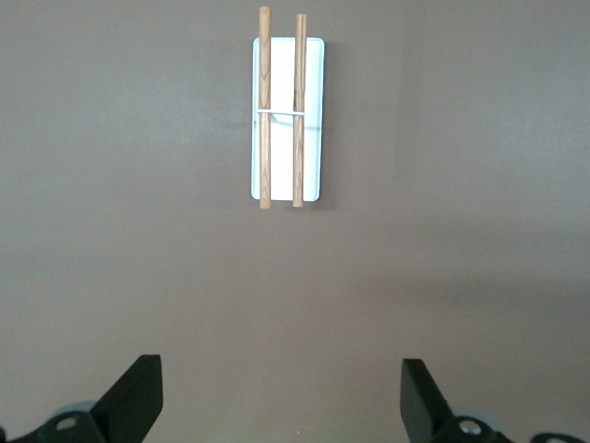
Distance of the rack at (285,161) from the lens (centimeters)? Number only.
60.9
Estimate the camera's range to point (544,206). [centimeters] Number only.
60.6
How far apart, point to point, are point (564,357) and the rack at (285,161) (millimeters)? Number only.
548
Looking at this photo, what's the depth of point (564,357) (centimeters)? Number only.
63.4
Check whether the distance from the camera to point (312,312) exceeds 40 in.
Nope
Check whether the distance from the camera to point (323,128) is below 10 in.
Nope
